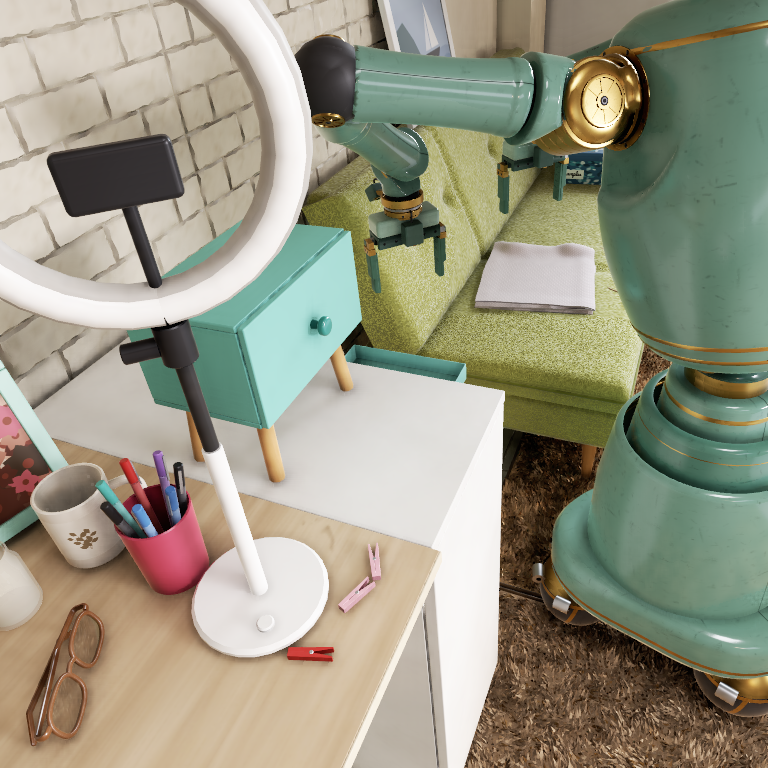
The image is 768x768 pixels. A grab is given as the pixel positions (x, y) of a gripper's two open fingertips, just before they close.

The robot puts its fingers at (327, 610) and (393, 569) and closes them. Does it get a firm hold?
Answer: No

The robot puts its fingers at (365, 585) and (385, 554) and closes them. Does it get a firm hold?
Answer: No

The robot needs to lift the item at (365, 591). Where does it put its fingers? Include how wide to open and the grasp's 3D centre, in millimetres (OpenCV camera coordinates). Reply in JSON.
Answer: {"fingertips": [[355, 580], [384, 588]], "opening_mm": 33, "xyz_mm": [-15, 211, 680]}

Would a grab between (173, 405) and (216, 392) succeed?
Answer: Yes

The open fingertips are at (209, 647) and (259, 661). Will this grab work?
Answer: No

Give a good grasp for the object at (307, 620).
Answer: [[172, 403], [216, 390]]

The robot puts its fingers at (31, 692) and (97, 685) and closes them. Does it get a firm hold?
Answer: Yes

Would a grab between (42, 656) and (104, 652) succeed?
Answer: Yes

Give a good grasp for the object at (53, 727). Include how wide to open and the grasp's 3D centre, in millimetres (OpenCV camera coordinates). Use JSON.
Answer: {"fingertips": [[40, 673], [101, 669]], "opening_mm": 60, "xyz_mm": [-301, 277, 621]}

